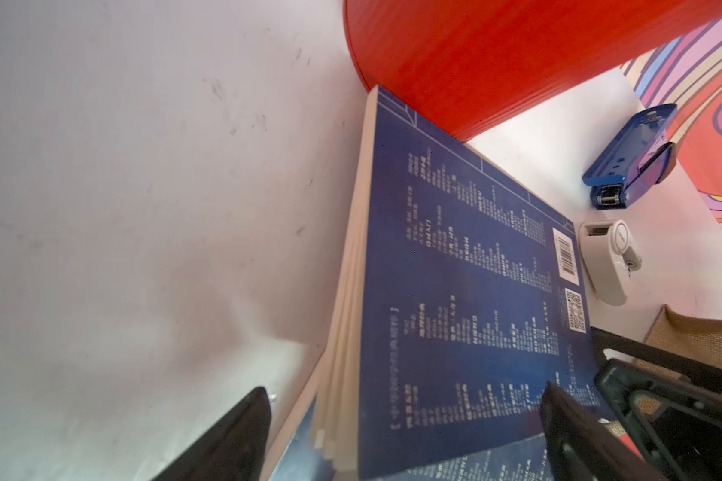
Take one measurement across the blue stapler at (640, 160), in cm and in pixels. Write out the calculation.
Physical size ~ 6.5 cm
Endpoints: (613, 138), (663, 179)
Apparent size = sqrt((663 - 613)**2 + (179 - 138)**2) = 65 px
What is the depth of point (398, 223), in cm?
11.1
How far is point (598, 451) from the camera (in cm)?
6.6
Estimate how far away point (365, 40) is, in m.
0.13
